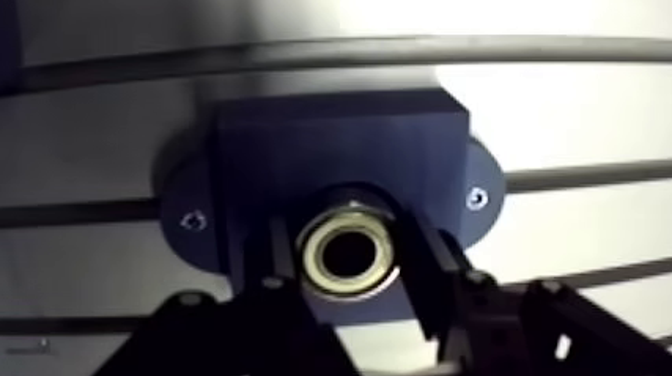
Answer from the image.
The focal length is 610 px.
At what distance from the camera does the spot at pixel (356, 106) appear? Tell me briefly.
Estimated at 0.180 m.
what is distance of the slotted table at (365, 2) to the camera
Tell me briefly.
Maybe 0.181 m.
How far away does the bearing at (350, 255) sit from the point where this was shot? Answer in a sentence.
The camera is 0.183 m from the bearing at (350, 255).
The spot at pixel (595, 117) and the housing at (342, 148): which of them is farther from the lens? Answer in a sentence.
The spot at pixel (595, 117) is farther.
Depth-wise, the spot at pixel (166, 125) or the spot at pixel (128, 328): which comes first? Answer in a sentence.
The spot at pixel (166, 125) is closer to the camera.
